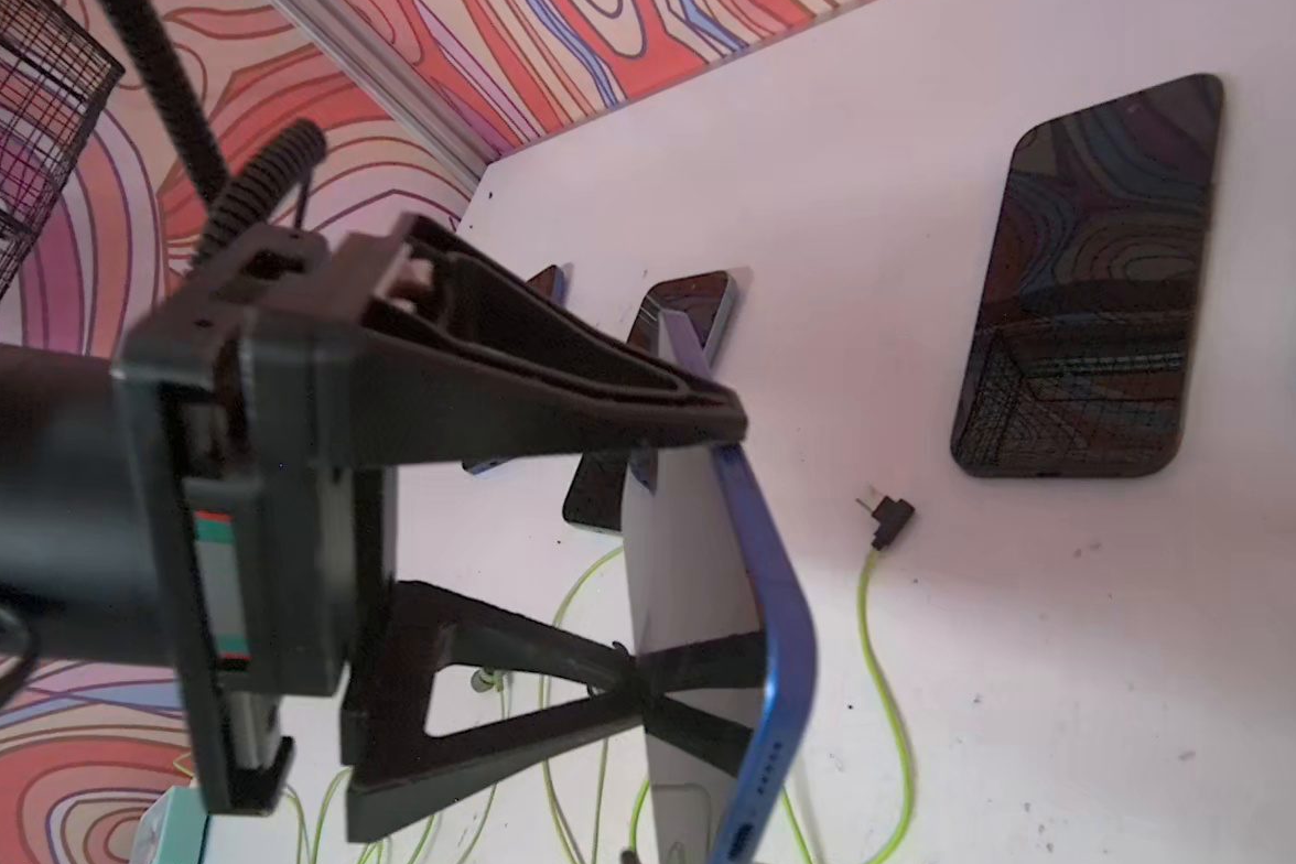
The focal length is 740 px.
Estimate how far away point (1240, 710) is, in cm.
20.1
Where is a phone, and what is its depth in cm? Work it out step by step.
Pixel: (1072, 389)
Opposite edges: (989, 261), (1198, 288)
Apparent span = √((1198 − 989)² + (288 − 261)²) = 211 px
Actual span ≈ 7.4 cm
Depth = focal length × actual span / apparent span = 740 × 7.4 / 211 = 26.0 cm
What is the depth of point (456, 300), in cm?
15.2
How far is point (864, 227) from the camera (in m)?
0.37
